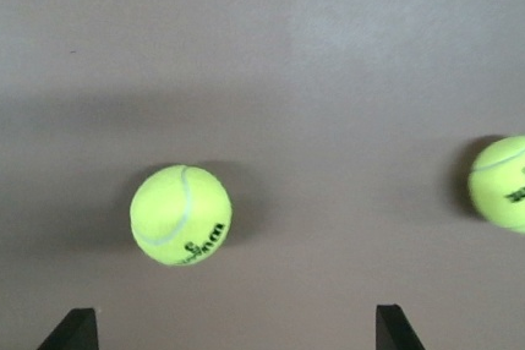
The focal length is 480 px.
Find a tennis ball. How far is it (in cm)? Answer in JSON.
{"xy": [180, 209], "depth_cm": 29.3}
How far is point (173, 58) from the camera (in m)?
0.338
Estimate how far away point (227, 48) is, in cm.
33.8
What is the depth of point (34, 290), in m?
0.360
